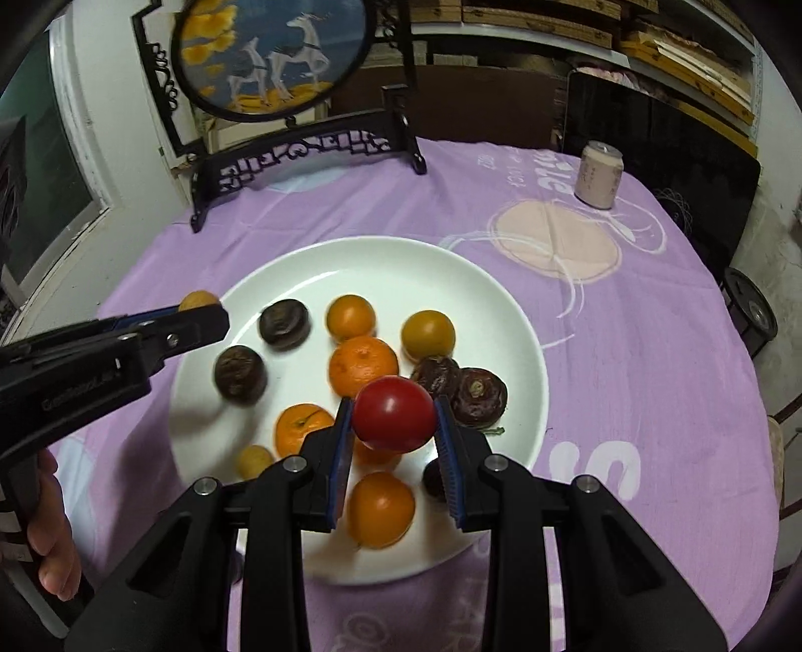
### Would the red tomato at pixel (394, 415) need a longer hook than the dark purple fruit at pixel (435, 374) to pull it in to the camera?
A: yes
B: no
B: no

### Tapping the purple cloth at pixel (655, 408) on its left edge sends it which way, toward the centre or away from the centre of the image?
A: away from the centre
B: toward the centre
A: away from the centre

